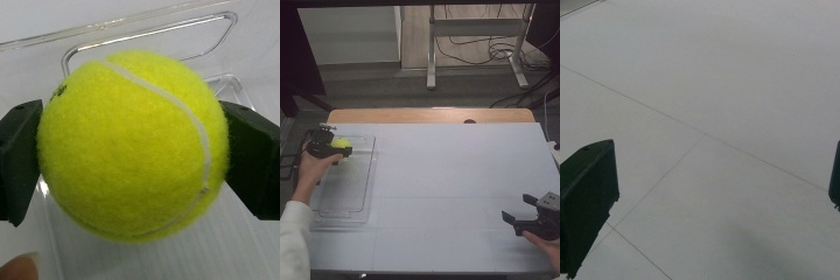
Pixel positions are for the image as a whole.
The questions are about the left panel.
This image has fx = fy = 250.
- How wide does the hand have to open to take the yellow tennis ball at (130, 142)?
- About 6.6 cm.
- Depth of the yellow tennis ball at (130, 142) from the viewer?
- About 7.3 cm.
